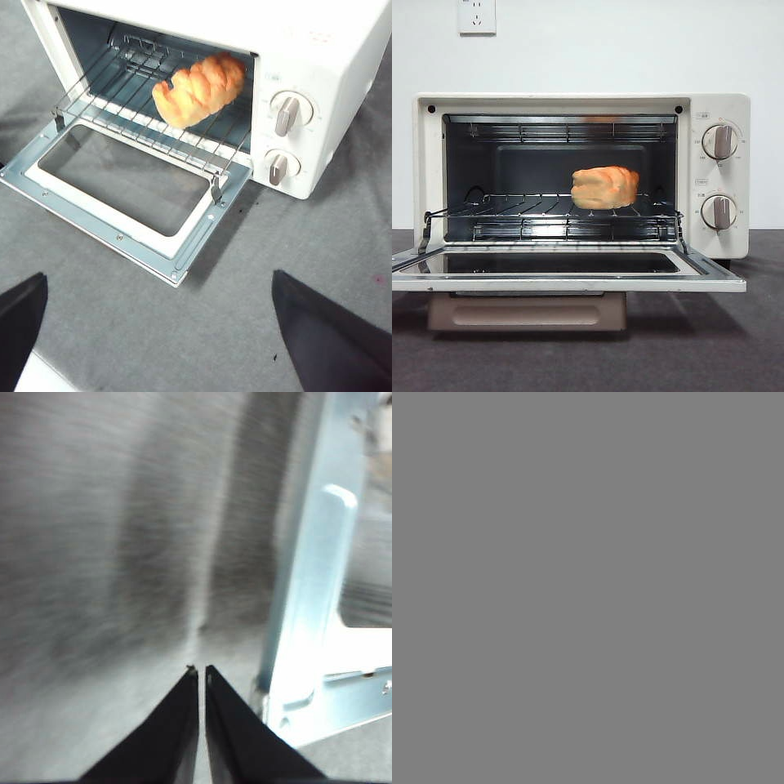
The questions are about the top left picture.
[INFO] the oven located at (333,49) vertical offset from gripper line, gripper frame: 0.07 m up.
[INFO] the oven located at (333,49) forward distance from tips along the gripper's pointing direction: 0.19 m.
